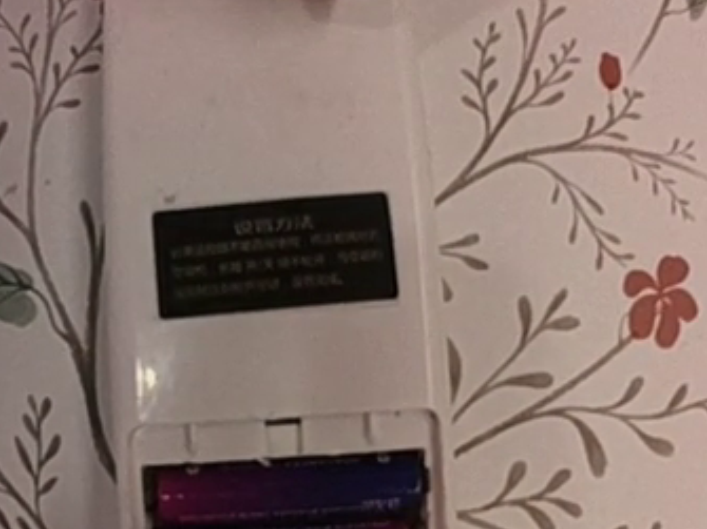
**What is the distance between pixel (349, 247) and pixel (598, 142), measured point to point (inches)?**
2.4

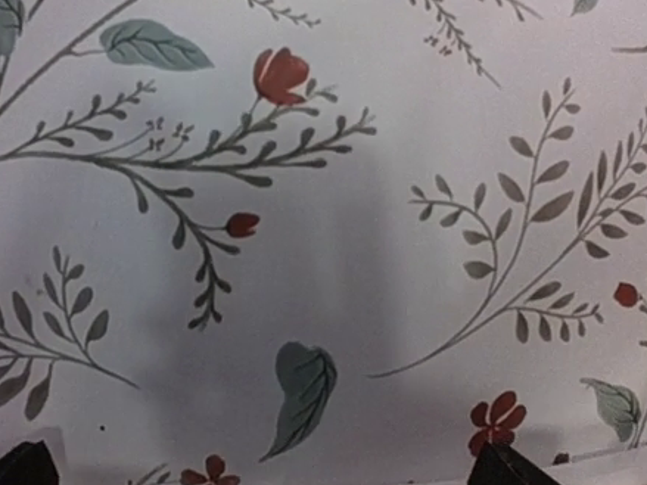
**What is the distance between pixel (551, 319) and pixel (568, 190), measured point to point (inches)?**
1.2

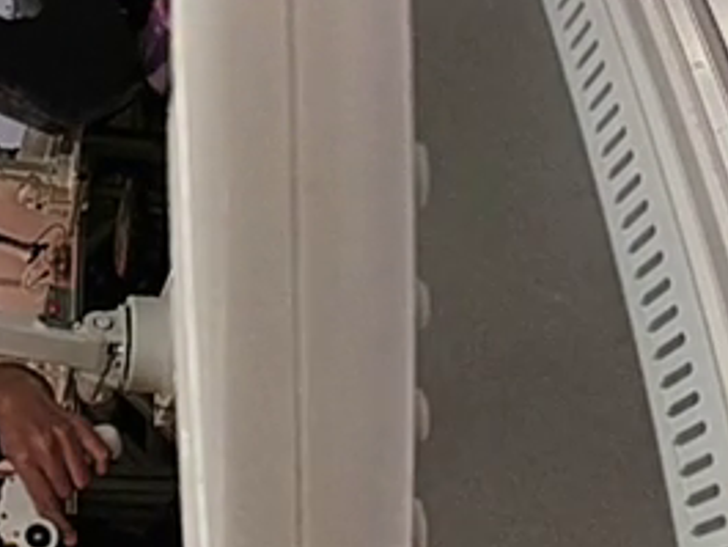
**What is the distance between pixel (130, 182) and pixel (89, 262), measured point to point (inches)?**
12.7

